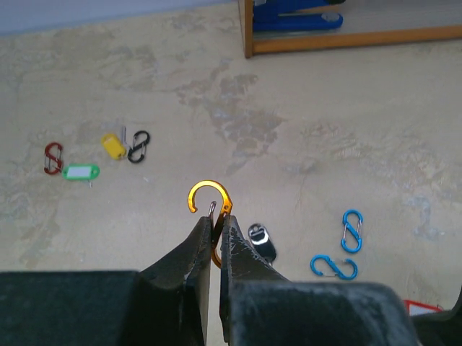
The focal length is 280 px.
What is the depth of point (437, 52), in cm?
43.9
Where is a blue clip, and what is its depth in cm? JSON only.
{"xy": [355, 232], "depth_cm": 32.8}
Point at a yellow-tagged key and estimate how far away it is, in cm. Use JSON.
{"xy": [111, 143], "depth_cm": 39.1}
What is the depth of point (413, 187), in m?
0.353
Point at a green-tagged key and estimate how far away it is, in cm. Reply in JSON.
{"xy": [74, 172], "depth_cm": 37.6}
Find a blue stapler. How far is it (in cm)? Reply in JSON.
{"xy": [273, 14], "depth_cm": 44.3}
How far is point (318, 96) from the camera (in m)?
0.414
